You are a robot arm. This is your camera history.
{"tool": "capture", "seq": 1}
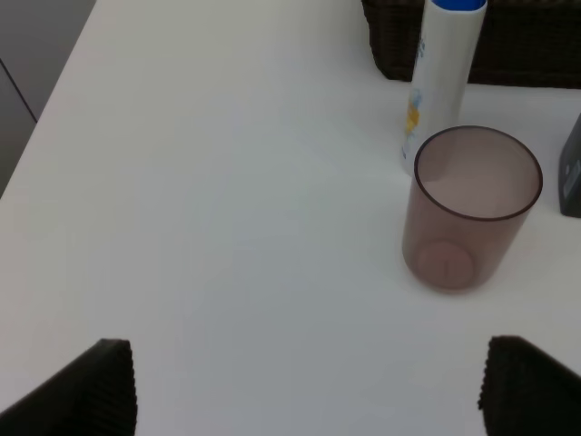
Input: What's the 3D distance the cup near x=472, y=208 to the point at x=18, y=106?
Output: ~79.8cm
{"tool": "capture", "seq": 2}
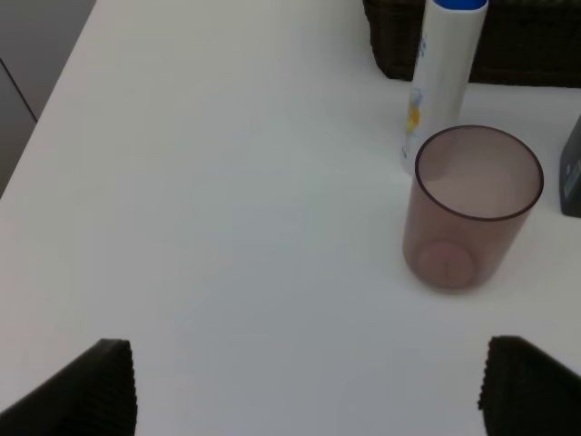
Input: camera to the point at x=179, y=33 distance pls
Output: ~56.7cm
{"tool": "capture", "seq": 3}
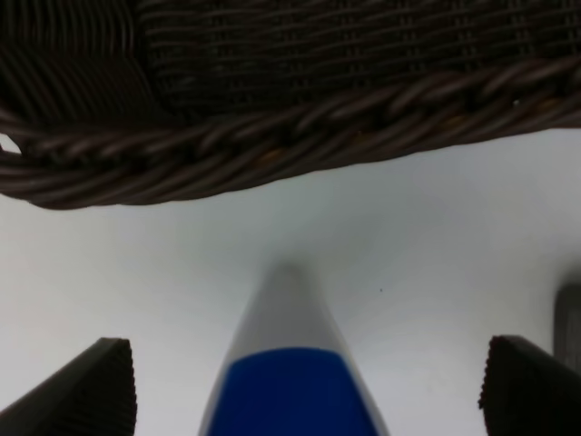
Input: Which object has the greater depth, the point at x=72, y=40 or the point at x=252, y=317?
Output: the point at x=252, y=317
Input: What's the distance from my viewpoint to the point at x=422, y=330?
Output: ~21.4cm
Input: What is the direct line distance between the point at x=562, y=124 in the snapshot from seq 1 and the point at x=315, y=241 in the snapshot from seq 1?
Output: ~23.7cm
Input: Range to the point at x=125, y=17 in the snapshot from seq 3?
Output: ~19.4cm
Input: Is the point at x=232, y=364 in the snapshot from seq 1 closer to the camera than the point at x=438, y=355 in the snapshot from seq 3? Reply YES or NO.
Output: NO
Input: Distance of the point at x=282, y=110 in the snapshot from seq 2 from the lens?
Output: ~49.4cm
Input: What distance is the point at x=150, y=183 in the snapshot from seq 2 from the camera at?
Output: ~45.2cm
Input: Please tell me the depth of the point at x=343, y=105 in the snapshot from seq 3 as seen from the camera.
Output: ~11.6cm
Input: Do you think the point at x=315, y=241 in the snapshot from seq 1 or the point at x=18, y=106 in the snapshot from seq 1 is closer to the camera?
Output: the point at x=315, y=241 in the snapshot from seq 1
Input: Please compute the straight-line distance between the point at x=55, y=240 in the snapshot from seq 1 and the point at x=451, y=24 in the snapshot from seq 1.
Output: ~32.2cm
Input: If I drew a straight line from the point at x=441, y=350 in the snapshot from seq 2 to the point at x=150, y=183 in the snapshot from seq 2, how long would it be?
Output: ~25.8cm
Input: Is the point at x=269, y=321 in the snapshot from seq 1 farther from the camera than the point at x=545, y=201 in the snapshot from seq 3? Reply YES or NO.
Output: YES
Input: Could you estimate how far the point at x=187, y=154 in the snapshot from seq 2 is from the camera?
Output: ~47.0cm
